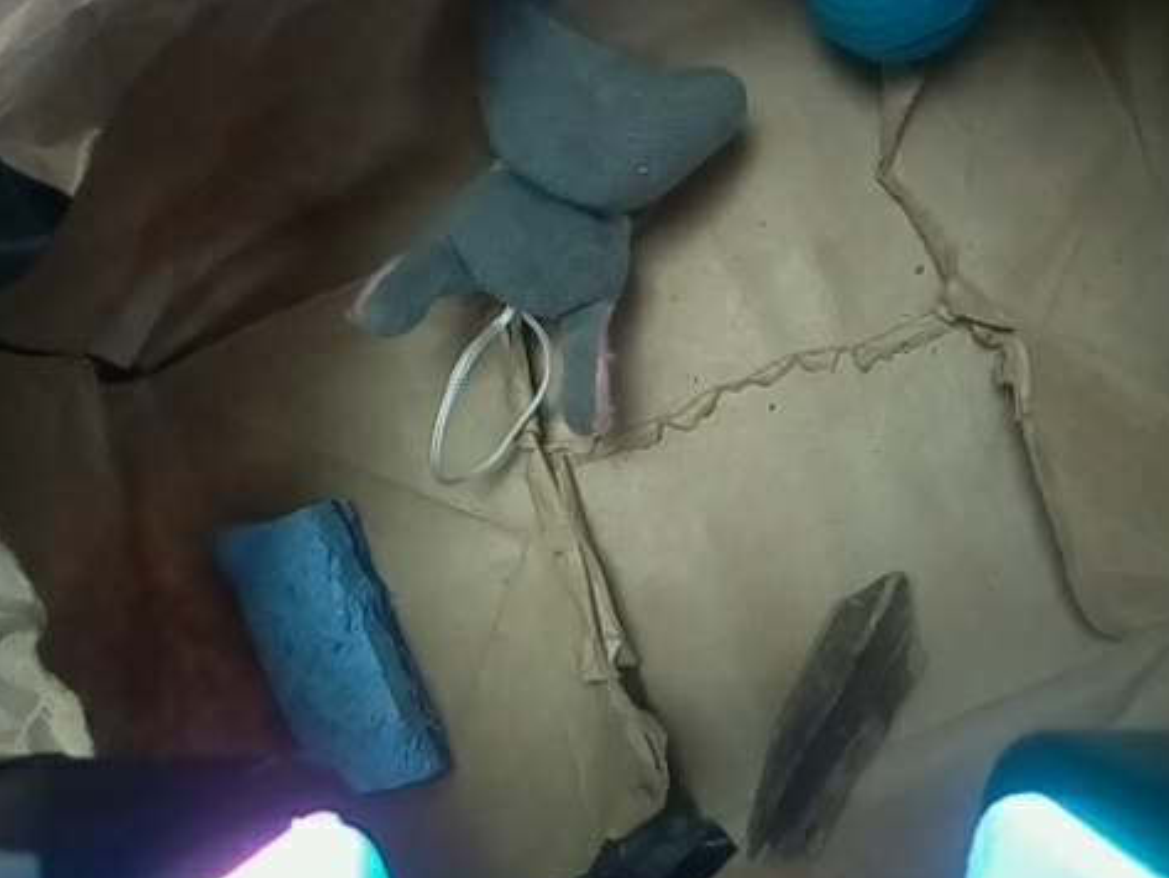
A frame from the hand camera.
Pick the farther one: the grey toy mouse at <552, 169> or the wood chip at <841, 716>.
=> the wood chip
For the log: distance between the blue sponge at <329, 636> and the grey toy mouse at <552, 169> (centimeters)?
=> 11.1 cm
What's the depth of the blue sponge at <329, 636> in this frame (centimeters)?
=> 18.1 cm
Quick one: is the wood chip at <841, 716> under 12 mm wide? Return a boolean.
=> false
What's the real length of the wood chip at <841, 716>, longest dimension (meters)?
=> 0.074 m
